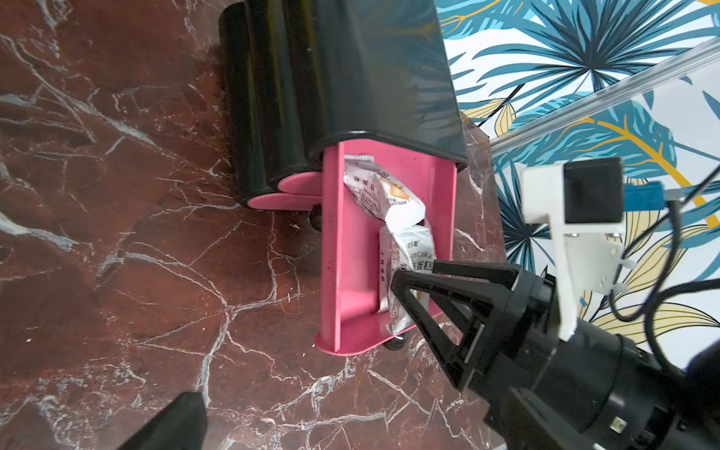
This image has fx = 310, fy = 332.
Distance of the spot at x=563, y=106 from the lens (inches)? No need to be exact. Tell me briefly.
Close to 33 in.
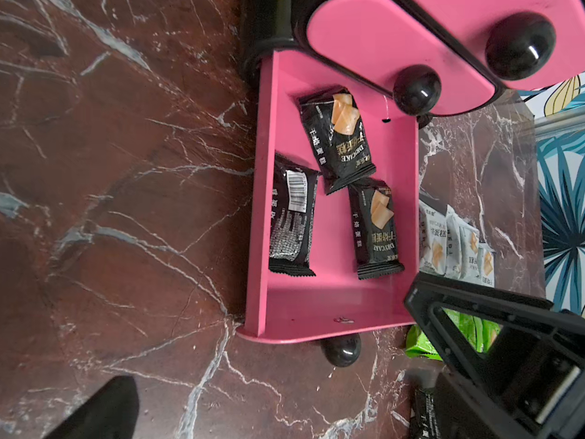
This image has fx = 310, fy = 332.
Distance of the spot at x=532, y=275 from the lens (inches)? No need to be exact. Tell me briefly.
Close to 24 in.
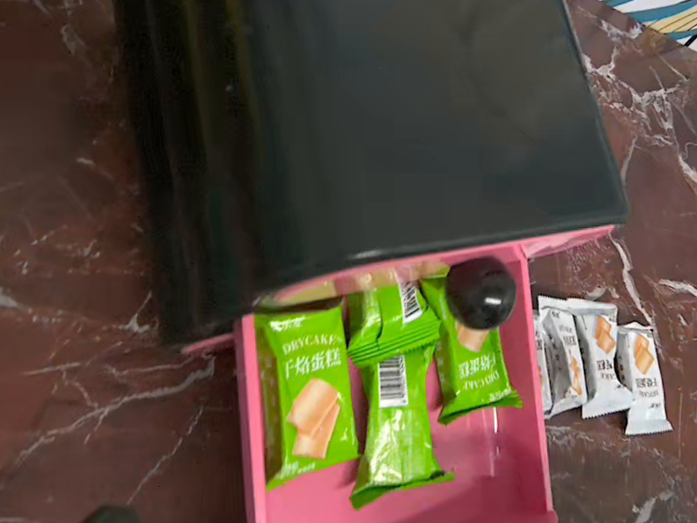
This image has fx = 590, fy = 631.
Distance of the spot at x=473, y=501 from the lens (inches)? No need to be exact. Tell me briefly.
Close to 14 in.
